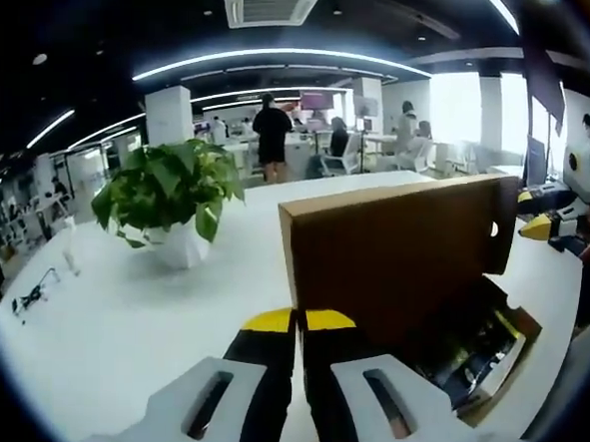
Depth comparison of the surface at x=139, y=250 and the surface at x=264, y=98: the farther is the surface at x=264, y=98.
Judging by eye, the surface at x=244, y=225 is 0.644 m from the camera.
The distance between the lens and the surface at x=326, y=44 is 3.207 m.
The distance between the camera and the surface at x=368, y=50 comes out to 3.310 m.
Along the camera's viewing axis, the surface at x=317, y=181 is 1.020 m out.
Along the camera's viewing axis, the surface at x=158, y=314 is 0.319 m out.
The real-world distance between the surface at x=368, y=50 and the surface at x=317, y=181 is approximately 4.497 m.
